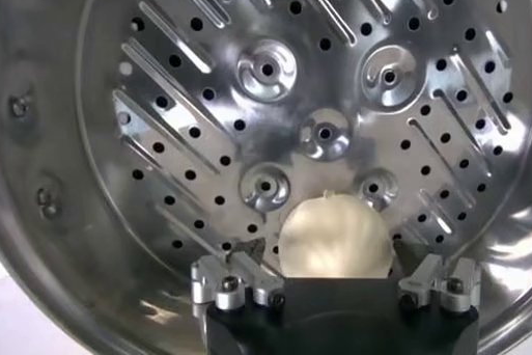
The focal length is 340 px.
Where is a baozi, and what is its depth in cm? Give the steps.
Location: (332, 240)
Edge pixels: (280, 234), (389, 234)
Apparent size = 389 - 280 = 109 px
True size ≈ 7.6 cm
Distance from the camera = focal length × true size / apparent size = 340 × 7.6 / 109 = 23.7 cm
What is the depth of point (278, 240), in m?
0.238
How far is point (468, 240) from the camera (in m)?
0.249
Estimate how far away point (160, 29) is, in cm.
18.2
